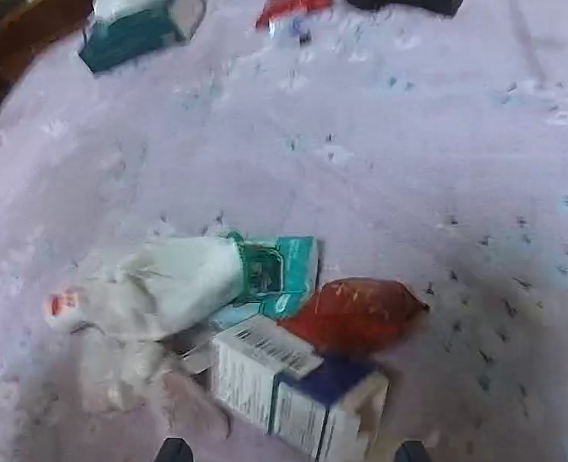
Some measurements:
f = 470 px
Along the camera's viewing axis, the lilac flowered cloth at column 565, row 167 is 23.7 cm out.
Straight-line distance, the lilac flowered cloth at column 565, row 167 to the white-and-blue carton at column 299, row 403: 20.2 cm.
In the real scene, the spot at pixel column 435, row 154 and the spot at pixel column 388, row 404 are separated by 15.6 cm, point to point.
Judging by eye, the spot at pixel column 438, row 359 is 20.2 cm from the camera.
Relative to the camera, the white-and-blue carton at column 299, row 403 sits at a depth of 17.1 cm.
The straight-line distance between the spot at pixel column 438, row 359 and the spot at pixel column 463, row 323 is 2.2 cm.
